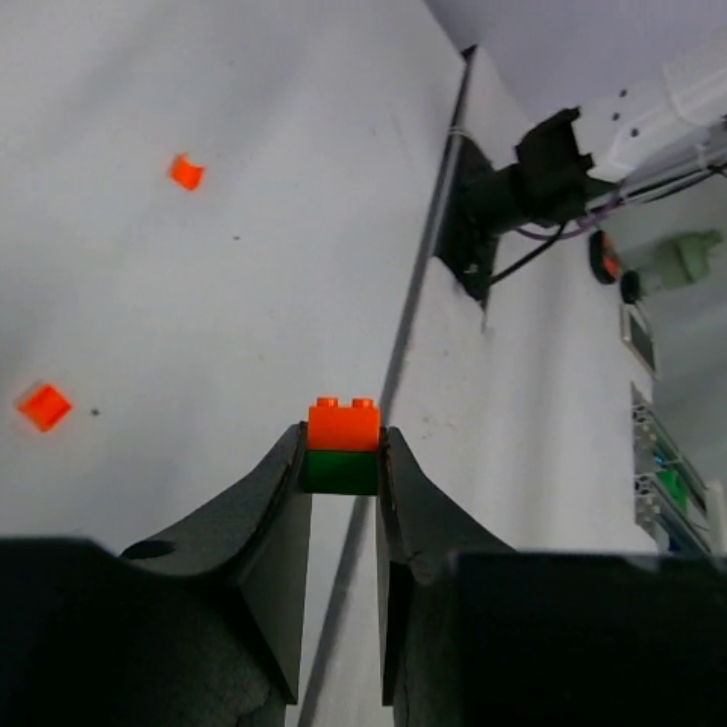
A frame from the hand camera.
<question>What is the longest measurement of the orange plastic brick at column 338, row 427?
a. 0.032 m
b. 0.015 m</question>
<answer>b</answer>
<question>From the camera, how far is the small dark green lego at column 332, row 473?
a. 0.199 m
b. 0.129 m
c. 0.309 m
d. 0.083 m</question>
<answer>b</answer>
